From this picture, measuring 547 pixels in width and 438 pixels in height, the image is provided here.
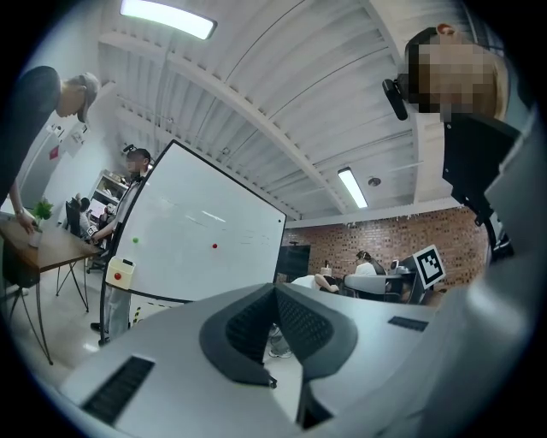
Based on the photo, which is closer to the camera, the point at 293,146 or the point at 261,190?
the point at 293,146

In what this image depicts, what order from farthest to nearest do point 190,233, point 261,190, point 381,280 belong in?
point 261,190
point 190,233
point 381,280

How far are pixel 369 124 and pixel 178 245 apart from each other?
247.5cm

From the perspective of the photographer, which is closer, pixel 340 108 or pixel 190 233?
pixel 190 233

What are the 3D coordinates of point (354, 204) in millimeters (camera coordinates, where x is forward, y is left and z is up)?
(3263, -2235, 347)

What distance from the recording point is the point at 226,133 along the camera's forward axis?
1.976 m

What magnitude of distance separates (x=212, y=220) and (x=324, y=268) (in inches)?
114.42

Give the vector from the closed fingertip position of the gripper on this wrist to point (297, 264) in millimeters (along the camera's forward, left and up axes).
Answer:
(2892, -567, -1102)

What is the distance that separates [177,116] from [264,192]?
106.76 inches

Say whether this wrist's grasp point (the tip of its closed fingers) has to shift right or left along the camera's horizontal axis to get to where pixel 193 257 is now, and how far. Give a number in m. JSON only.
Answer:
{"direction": "left", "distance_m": 0.519}

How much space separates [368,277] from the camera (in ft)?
0.622

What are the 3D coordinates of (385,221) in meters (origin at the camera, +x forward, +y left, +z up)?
(2.578, -2.697, -0.115)

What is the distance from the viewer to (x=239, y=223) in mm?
1017

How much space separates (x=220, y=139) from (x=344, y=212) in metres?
3.489

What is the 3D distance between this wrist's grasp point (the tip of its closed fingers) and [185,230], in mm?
817

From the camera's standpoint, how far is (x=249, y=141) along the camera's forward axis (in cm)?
211.1

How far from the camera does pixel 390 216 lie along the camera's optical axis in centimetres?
252.9

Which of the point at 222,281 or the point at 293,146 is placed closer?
the point at 222,281

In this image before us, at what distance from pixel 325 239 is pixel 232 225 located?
319.3 cm

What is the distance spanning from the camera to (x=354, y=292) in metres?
0.210

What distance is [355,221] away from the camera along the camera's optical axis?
10.202ft

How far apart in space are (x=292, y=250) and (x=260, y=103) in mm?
3123

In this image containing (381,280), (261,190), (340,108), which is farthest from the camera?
(261,190)

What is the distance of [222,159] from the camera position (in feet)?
8.723

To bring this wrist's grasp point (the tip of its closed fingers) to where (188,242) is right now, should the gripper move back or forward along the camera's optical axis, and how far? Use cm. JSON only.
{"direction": "forward", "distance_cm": 60.2}

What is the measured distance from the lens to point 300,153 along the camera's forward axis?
2072mm

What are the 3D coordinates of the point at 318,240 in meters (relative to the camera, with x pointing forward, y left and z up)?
(3.678, -1.309, -0.698)
